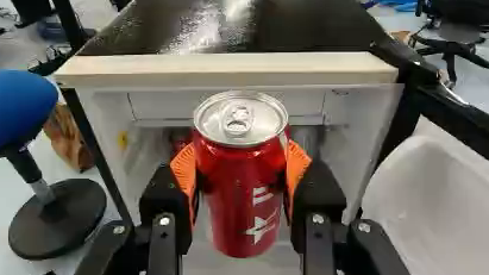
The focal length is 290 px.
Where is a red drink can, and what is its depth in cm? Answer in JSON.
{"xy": [246, 210], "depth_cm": 17.8}
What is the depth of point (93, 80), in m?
0.365
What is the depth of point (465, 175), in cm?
28.6
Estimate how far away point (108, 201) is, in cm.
109.7
